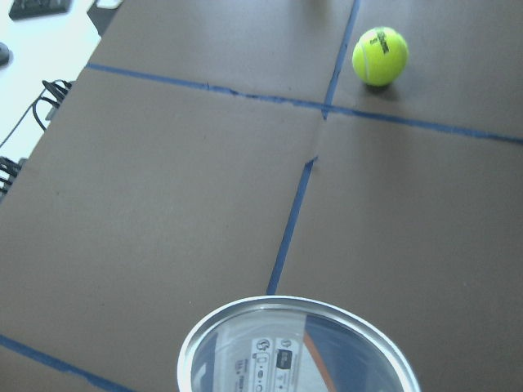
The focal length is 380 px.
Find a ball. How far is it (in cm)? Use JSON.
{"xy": [380, 55], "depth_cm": 47.1}
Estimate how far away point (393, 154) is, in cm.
47.3
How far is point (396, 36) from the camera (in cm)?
47.5
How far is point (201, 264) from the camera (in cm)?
44.8
